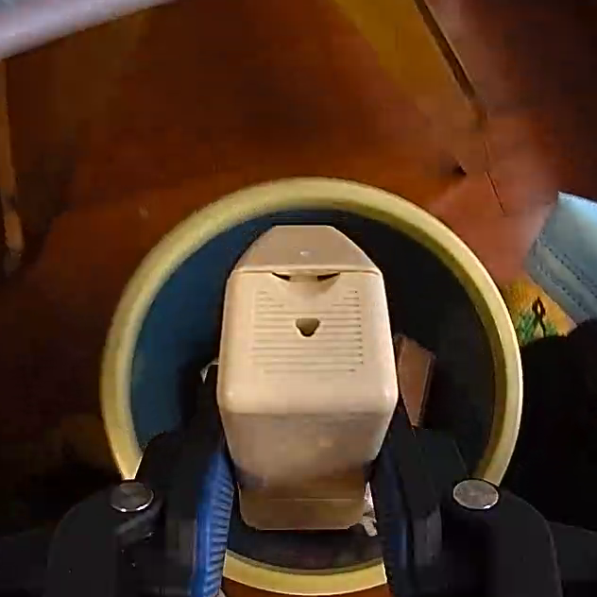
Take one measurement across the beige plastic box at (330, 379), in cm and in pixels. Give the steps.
Physical size ≈ 2.5 cm
Edge pixels: (216, 379), (397, 379)
Size in the image = 397 − 216 = 181 px
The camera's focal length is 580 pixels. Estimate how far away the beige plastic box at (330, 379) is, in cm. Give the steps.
Distance from the camera = focal length × physical size ÷ size in the image = 580 × 2.5 ÷ 181 = 8.0 cm
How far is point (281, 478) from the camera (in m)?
0.097
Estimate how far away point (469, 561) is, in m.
0.067
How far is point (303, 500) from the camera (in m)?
0.104
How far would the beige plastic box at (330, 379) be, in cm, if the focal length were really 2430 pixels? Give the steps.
Distance from the camera = focal length × physical size ÷ size in the image = 2430 × 2.5 ÷ 181 = 33.6 cm
